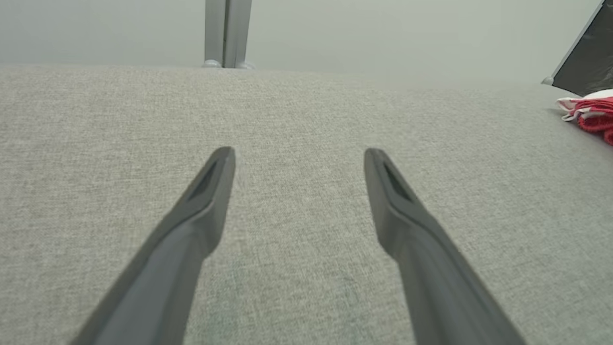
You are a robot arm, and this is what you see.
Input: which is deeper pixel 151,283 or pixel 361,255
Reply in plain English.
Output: Checking pixel 151,283 against pixel 361,255, the farther from the camera turns out to be pixel 361,255.
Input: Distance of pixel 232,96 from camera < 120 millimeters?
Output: Nope
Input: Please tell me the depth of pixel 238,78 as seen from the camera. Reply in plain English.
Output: Seen from the camera, pixel 238,78 lies at a depth of 284 millimeters.
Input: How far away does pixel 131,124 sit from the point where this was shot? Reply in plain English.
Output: The camera's distance to pixel 131,124 comes out to 192 millimeters.
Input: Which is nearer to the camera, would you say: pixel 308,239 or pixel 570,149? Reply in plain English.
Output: Of pixel 308,239 and pixel 570,149, nearest the camera position is pixel 308,239.
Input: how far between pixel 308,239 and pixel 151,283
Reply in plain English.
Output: A string stretched from pixel 308,239 to pixel 151,283 would measure 100 millimeters.
